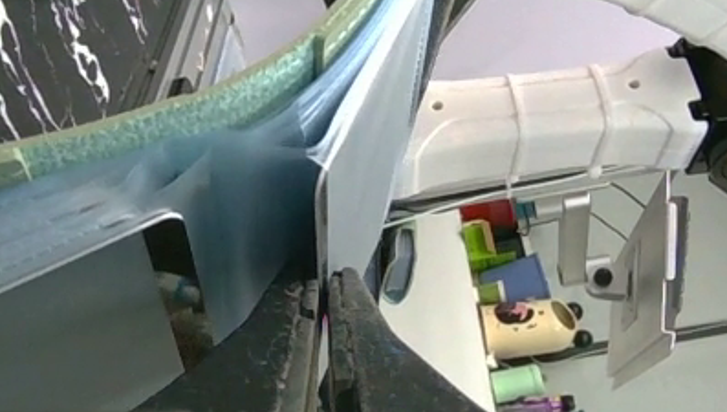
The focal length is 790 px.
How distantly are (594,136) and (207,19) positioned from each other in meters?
0.367

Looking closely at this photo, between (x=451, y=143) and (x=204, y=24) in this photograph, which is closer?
(x=451, y=143)

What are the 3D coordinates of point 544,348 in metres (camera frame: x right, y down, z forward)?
(0.708, 0.556, 3.142)

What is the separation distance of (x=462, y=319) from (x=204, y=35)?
2503 millimetres

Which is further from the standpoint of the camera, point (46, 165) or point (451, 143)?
point (451, 143)

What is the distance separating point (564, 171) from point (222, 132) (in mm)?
407

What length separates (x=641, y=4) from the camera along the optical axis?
0.379 meters

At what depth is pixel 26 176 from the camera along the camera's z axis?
0.110 meters

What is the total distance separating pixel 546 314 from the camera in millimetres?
3198

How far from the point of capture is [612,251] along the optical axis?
1068 millimetres

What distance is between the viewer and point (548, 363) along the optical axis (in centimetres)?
319.8

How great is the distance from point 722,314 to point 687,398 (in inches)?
15.77

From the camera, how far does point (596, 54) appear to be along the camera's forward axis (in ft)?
2.580

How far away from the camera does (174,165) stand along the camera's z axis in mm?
120

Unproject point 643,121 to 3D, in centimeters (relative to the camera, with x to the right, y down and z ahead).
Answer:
(16.6, -5.0, 47.4)

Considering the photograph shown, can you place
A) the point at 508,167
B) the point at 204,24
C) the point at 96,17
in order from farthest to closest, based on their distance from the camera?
the point at 204,24 → the point at 508,167 → the point at 96,17

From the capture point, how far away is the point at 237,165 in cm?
12.4

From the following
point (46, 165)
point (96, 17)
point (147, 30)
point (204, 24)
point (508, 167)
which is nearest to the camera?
point (46, 165)

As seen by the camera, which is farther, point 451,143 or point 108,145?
point 451,143

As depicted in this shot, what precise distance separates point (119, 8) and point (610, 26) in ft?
1.562

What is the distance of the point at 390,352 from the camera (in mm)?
98

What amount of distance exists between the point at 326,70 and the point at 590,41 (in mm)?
703

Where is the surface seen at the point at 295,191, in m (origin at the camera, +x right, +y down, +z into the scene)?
(-0.011, -0.003, 0.131)
